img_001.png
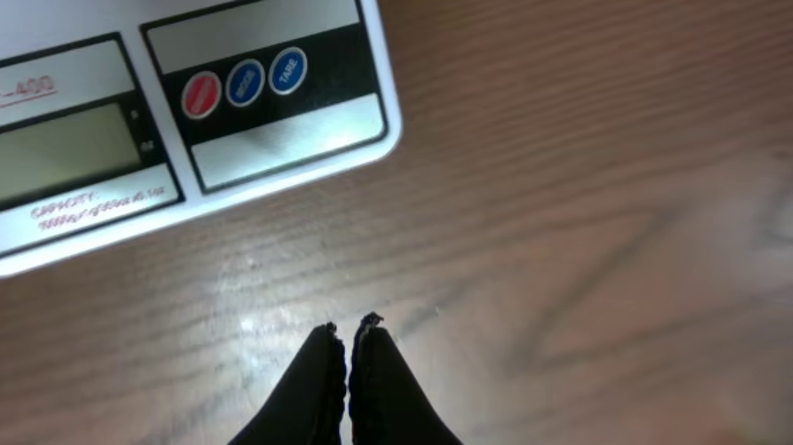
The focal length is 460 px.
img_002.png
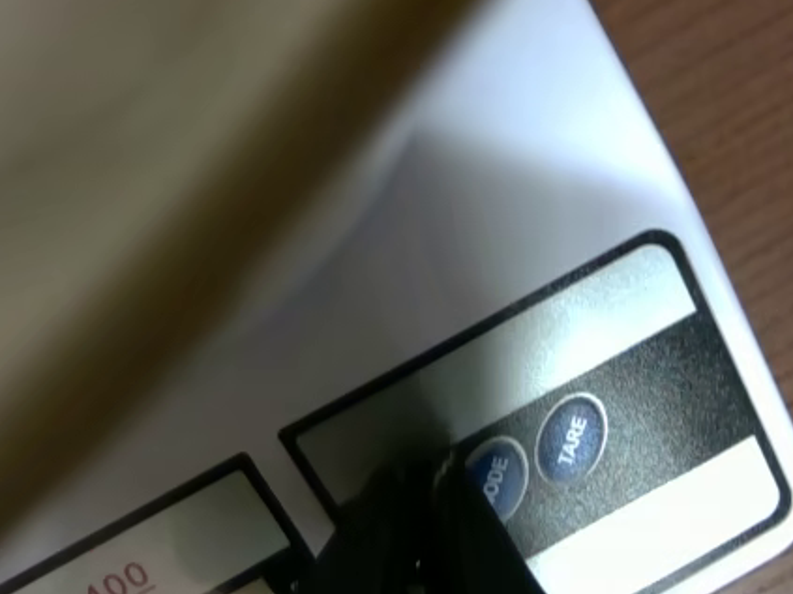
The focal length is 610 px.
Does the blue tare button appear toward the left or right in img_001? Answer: Left
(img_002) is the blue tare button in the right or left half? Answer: Right
